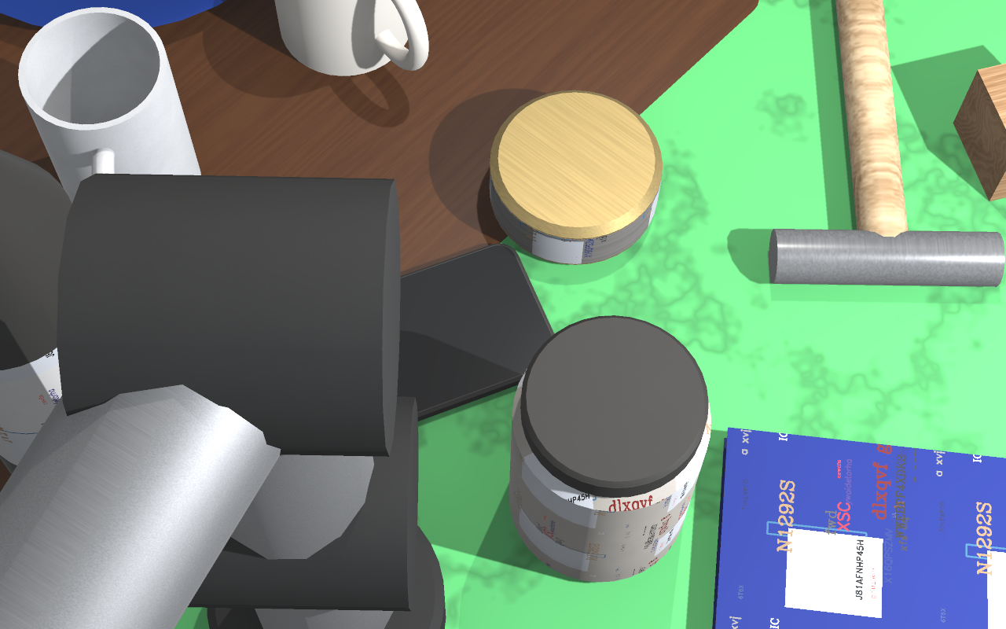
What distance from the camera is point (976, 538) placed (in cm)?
76.6

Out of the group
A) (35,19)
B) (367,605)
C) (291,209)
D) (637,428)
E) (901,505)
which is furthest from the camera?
(35,19)

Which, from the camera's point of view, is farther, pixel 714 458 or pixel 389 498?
pixel 714 458

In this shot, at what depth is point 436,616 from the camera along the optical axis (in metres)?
0.728

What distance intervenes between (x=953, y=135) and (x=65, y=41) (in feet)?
1.469

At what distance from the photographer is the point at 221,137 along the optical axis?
2.859 feet

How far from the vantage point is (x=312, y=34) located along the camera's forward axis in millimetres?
860

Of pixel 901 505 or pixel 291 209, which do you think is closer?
pixel 291 209

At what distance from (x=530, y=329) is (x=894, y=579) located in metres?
0.205

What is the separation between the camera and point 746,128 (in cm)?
87.8

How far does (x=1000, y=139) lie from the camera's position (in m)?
0.830

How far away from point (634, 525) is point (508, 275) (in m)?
0.177

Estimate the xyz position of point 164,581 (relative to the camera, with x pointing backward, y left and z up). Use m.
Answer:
(-0.449, 0.090, -0.071)

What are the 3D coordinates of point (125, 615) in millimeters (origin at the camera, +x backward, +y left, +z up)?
(-444, 99, -79)

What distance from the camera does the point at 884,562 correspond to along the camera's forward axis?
0.761 m

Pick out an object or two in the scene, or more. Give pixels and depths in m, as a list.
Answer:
- hammer [879, 191]: 0.832 m
- can [574, 177]: 0.823 m

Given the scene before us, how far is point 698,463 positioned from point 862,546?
122mm

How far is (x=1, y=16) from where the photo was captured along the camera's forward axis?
904mm
